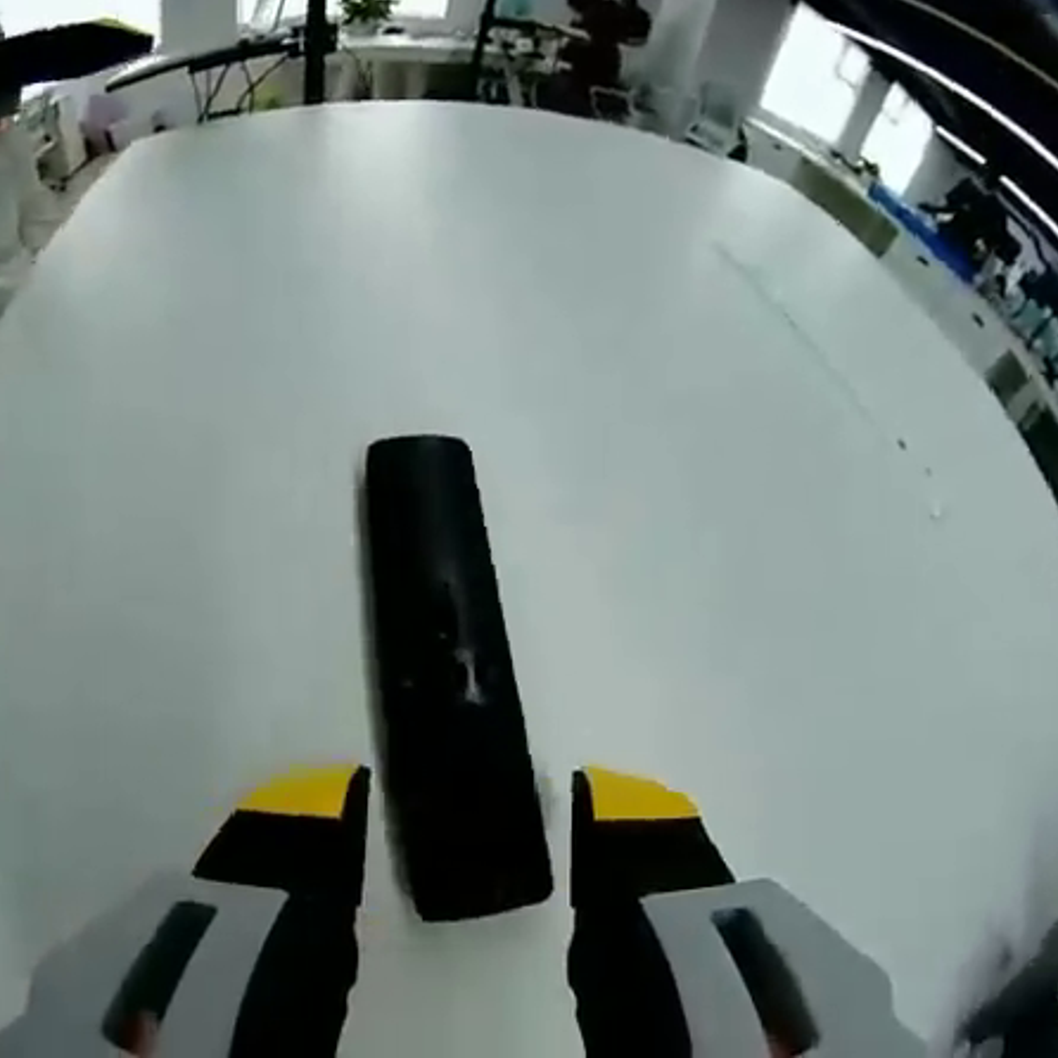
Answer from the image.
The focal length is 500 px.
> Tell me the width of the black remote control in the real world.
40 mm
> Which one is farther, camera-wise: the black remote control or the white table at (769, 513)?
the white table
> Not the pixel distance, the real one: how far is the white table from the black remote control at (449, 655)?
165 mm
